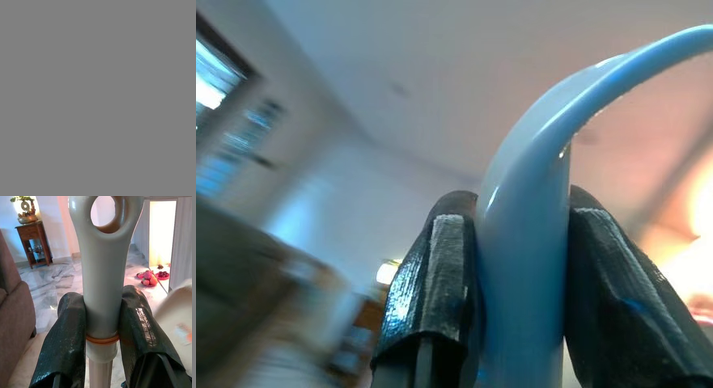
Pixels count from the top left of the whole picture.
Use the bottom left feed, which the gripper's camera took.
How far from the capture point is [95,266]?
7.0 cm

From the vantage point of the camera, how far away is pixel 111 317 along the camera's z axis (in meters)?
0.08

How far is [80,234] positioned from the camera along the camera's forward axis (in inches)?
2.56

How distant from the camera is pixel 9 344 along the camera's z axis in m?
0.84

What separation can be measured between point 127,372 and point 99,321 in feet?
0.09

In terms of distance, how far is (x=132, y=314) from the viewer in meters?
0.07

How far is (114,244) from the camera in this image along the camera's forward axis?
2.54 inches

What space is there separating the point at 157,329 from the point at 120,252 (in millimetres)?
34

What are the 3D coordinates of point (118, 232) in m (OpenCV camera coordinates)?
(0.009, -0.023, 0.063)

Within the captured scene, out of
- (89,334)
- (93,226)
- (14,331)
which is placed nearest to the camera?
(93,226)

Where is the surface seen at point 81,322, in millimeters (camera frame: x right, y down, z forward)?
(-6, 13, 70)

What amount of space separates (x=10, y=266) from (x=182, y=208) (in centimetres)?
114.6

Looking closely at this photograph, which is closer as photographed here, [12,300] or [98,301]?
[98,301]

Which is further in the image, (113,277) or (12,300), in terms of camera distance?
(12,300)

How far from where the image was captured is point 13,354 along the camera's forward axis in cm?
86.9

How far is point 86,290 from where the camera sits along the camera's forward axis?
0.262 ft

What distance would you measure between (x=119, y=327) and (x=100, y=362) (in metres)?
0.04
